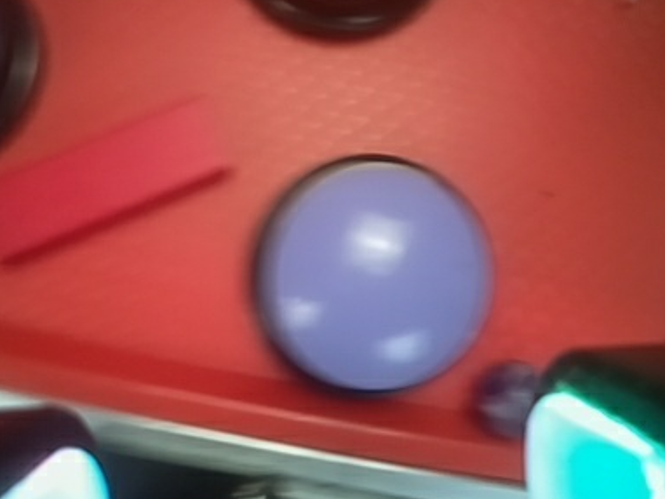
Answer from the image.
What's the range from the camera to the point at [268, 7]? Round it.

It's roughly 22 centimetres from the lens.

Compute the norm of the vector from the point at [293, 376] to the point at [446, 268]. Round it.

Roughly 7 centimetres.

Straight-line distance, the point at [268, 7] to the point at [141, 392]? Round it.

15 centimetres or so.

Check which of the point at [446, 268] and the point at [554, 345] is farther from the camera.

The point at [554, 345] is deeper.

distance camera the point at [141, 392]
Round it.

20 centimetres, roughly.

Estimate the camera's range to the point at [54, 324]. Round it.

About 21 centimetres.

